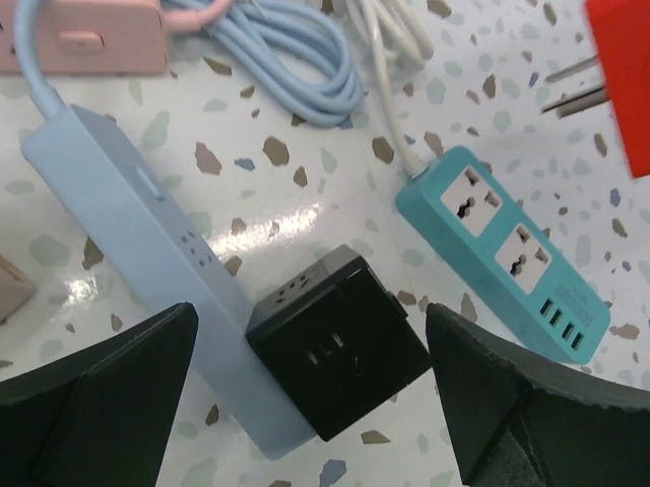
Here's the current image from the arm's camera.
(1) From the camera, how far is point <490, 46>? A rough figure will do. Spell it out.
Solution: three hundred five millimetres
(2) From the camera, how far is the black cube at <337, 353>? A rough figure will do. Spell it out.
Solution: one hundred sixty millimetres
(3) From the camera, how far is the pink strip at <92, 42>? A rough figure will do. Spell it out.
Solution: one hundred eighty-seven millimetres
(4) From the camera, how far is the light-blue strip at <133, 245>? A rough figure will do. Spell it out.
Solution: one hundred fifty-six millimetres
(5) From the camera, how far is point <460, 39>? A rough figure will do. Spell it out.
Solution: two hundred ninety-seven millimetres
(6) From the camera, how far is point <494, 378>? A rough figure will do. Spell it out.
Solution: eighty-nine millimetres
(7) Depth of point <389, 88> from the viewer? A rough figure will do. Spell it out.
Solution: two hundred thirty-four millimetres
